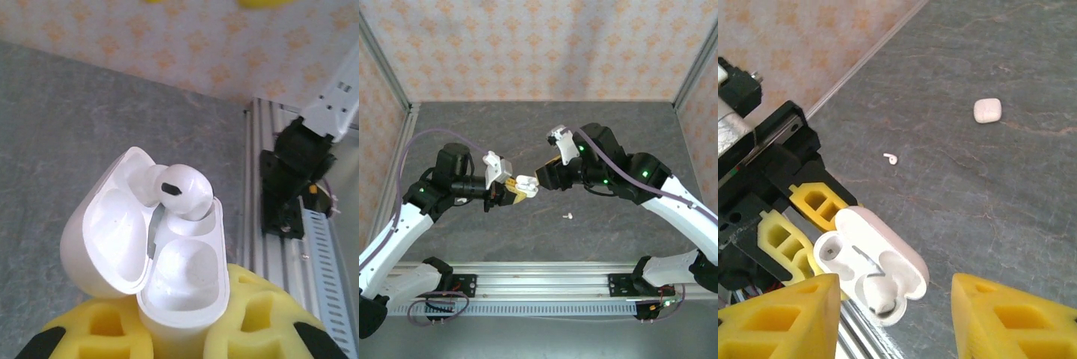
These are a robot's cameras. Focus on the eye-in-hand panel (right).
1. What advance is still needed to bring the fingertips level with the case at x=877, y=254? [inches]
2.0 inches.
